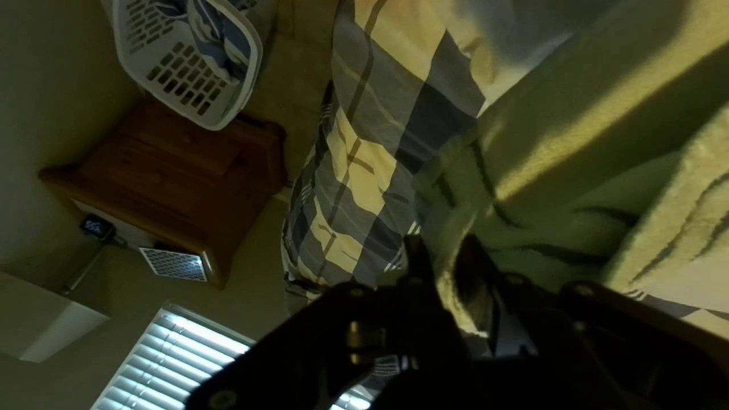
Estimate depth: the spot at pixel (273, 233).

Its depth is about 5.9 feet.

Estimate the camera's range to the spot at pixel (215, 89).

4.7 feet or so.

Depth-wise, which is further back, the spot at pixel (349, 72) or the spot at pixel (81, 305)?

The spot at pixel (81, 305), I'd say.

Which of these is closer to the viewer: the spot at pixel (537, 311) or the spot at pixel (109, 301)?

The spot at pixel (537, 311) is in front.

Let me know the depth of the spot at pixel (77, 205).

I'd estimate 5.1 feet.

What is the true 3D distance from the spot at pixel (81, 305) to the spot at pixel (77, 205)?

~1.2 feet

